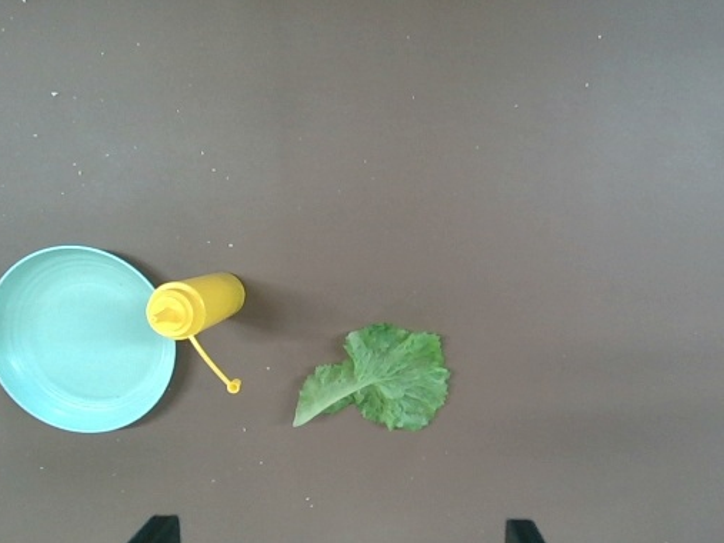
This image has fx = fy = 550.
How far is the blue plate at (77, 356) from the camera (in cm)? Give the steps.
Actual span ≈ 19.8 cm
Opposite edges: (42, 251), (112, 429)
Span in the image = √((112 - 42)² + (429 - 251)²) = 191 px
Depth = focal length · actual span / span in the image = 550 · 19.8 / 191 = 57.0 cm
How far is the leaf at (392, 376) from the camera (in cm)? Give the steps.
Actual span ≈ 14.3 cm
Opposite edges: (314, 373), (448, 379)
Span in the image = √((448 - 314)² + (379 - 373)²) = 134 px
Depth = focal length · actual span / span in the image = 550 · 14.3 / 134 = 58.7 cm
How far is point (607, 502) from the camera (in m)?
0.630
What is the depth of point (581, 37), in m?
0.539
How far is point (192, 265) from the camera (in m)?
0.580
